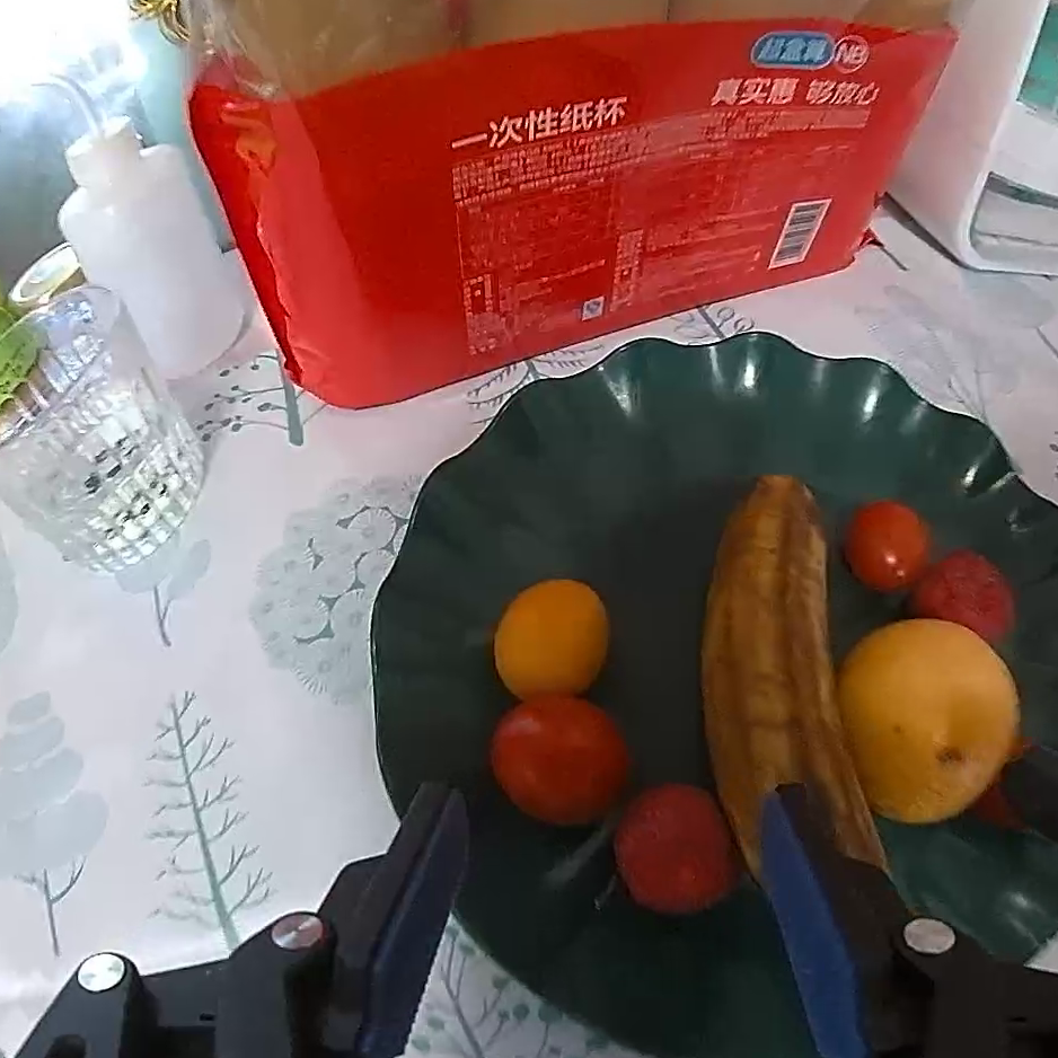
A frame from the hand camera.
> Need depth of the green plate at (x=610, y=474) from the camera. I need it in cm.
23.0
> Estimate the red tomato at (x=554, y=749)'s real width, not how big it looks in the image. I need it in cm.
3.3
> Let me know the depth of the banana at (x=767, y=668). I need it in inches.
6.4
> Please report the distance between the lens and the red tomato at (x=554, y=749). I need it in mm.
169
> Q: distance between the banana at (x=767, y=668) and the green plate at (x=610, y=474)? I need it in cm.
9.8
